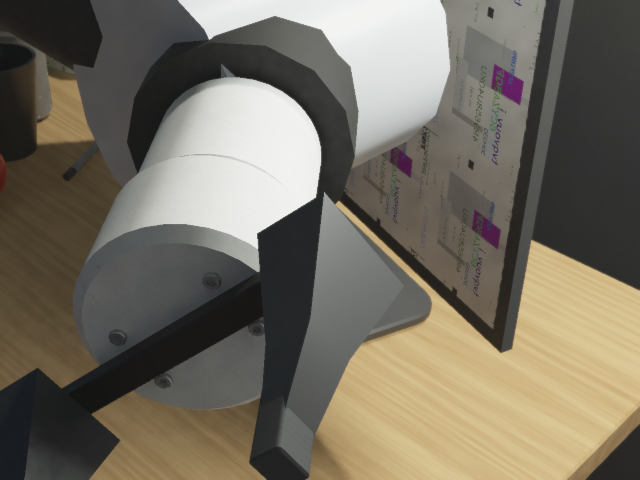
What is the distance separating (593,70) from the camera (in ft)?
3.485

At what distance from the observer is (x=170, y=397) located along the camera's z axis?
0.907ft

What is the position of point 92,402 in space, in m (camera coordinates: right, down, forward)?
(-0.064, 0.045, 0.271)

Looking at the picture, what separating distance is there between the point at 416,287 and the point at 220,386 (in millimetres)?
515

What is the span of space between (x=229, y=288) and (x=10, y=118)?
2.394 ft

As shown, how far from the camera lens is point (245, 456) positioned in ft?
2.077

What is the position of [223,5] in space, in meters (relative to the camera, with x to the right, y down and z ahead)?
(-0.034, -0.082, 0.339)

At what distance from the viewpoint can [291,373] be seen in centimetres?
20.0

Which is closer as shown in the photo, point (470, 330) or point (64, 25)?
point (64, 25)

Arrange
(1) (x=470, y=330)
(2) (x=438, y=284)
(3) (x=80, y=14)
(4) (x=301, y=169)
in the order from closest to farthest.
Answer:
1. (4) (x=301, y=169)
2. (3) (x=80, y=14)
3. (2) (x=438, y=284)
4. (1) (x=470, y=330)

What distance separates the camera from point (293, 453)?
0.187m

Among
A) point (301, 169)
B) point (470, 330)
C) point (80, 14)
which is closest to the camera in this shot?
point (301, 169)

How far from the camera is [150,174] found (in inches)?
10.83

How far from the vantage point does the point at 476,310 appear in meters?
0.550

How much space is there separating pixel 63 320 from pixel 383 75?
1.459 feet

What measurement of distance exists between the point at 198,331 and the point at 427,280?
35.1 cm

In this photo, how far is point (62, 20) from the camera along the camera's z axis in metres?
0.380

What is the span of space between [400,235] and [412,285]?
0.585ft

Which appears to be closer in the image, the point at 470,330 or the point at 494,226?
the point at 494,226

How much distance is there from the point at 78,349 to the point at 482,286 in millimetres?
327

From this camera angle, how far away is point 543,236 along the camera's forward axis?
120.1 cm

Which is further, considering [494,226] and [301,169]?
[494,226]

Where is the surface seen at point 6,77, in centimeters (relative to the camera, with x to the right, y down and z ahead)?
(-28.8, -14.9, 89.2)
